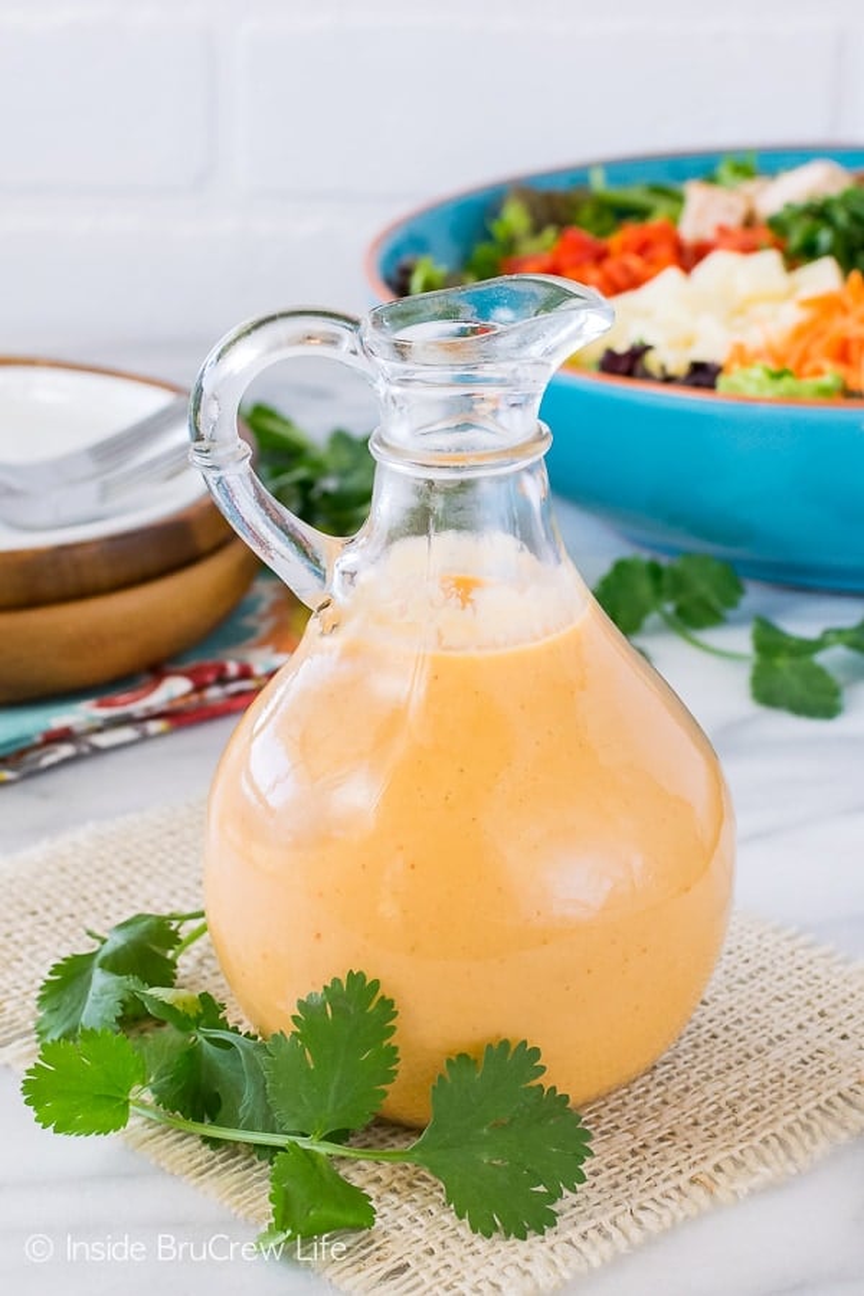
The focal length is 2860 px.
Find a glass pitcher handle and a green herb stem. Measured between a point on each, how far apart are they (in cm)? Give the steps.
Glass pitcher handle: at (235, 454), depth ~ 56.3 cm
Green herb stem: at (265, 1136), depth ~ 56.0 cm
Offset in the image plane ~ 13.4 cm
Depth offset = 56.3 - 56.0 = 0.3 cm
Distance = sqrt(offset in the image plane**2 + depth offset**2) = sqrt(13.4**2 + 0.3**2) = 13.4 cm
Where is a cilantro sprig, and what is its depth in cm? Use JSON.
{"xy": [294, 1090], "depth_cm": 55.0}
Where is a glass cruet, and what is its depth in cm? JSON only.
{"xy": [457, 726], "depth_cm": 55.0}
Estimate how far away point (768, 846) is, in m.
0.74
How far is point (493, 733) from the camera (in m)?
0.55
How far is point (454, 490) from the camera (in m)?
0.55
